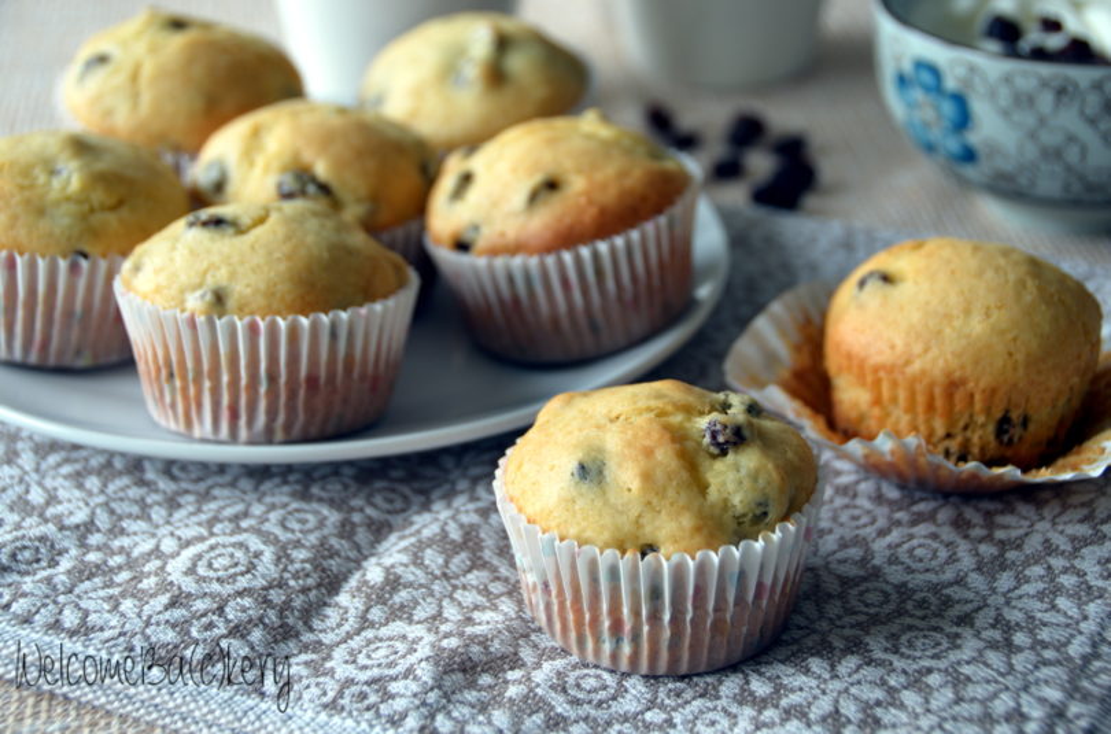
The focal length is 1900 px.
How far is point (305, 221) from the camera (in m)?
0.499
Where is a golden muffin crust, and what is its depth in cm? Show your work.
Position in the image: (659, 468)
Endpoints: (508, 468), (815, 471)
Apparent span = sqrt((815 - 508)^2 + (471 - 468)^2) = 307 px
True span: about 6.7 cm
Distance = focal length * true span / apparent span = 1900 * 6.7 / 307 = 41.5 cm
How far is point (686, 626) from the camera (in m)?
0.411
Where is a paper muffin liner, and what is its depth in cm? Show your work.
Position in the image: (659, 594)
Endpoints: (521, 589), (793, 600)
Apparent span = sqrt((793 - 521)^2 + (600 - 589)^2) = 272 px
True span: about 5.9 cm
Distance = focal length * true span / apparent span = 1900 * 5.9 / 272 = 41.2 cm
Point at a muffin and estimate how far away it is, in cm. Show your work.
Position in the image: (659, 523)
Endpoints: (497, 495), (804, 548)
Apparent span = sqrt((804 - 497)^2 + (548 - 495)^2) = 312 px
True span: about 6.8 cm
Distance = focal length * true span / apparent span = 1900 * 6.8 / 312 = 41.4 cm
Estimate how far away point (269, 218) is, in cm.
49.8
